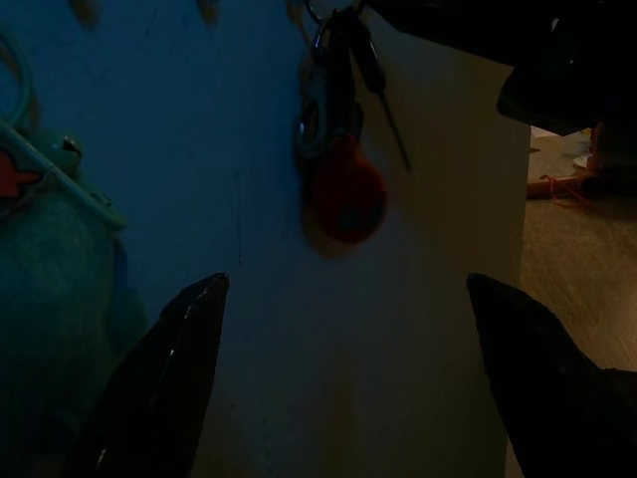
Q: How wide is the red fob, for grasping purposes? Tell me briefly.
A: A grasp on the red fob requires a jaw opening of about 38 mm.
Q: From this vantage point, how far off is the red fob? Tell me briefly.
A: Relative to the camera, the red fob sits at a depth of 190 mm.
